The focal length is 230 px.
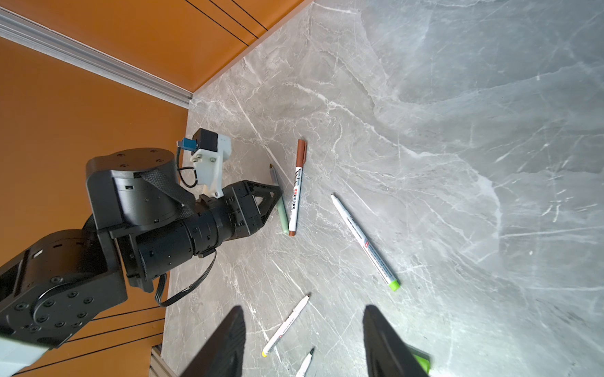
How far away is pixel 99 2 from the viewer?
472 millimetres

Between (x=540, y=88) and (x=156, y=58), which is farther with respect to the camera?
(x=156, y=58)

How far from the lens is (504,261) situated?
193mm

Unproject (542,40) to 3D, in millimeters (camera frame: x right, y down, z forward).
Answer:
(206, -118, 194)

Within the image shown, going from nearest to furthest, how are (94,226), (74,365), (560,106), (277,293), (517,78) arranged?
(560,106), (517,78), (94,226), (277,293), (74,365)

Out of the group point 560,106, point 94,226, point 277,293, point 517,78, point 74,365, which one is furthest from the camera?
point 74,365

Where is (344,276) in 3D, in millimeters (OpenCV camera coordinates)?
(54, 104, 291)

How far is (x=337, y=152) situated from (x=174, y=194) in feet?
0.677

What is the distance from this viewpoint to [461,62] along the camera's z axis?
23.4 centimetres

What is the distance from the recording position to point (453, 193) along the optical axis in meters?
0.224

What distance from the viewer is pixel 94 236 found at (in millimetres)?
237

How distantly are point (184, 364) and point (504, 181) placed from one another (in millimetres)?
679

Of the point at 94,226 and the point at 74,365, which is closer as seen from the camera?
the point at 94,226

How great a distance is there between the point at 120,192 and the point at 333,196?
0.751 feet

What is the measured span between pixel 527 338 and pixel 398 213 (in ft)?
0.434

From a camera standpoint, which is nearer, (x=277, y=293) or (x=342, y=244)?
(x=342, y=244)

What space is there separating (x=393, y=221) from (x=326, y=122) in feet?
0.542

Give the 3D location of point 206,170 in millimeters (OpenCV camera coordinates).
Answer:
(-133, -24, 321)

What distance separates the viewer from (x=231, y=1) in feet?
1.527

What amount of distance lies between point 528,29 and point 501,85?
0.047 meters

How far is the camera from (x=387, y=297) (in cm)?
25.3

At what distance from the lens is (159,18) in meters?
0.505

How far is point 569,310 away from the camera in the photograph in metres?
0.167
